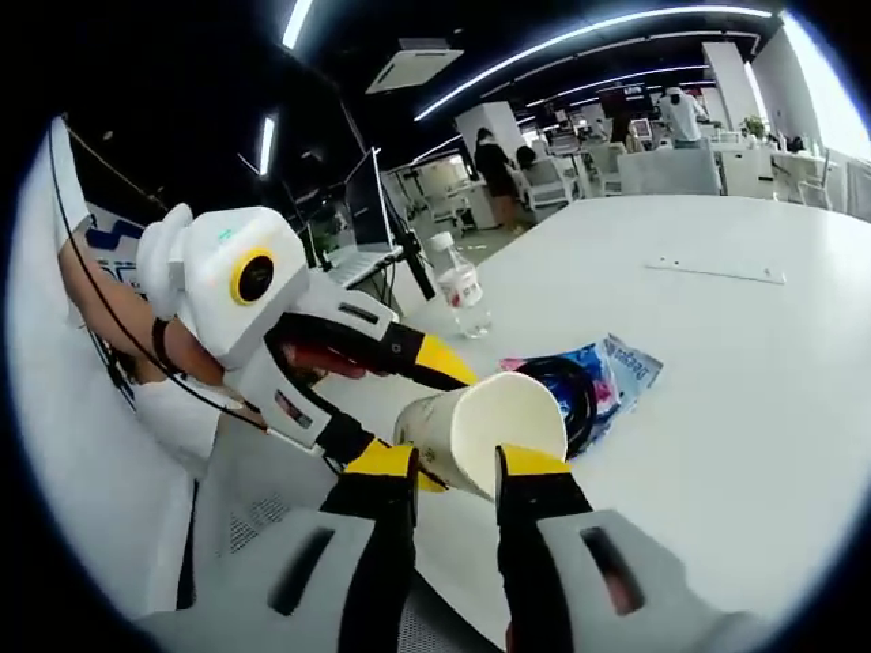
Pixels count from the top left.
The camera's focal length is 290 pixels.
How long would the bottle be if I held it up to a ruler in centimetres? Just the number. -> 17.3
Compared to 3 cm, is the bottle wider? -> yes
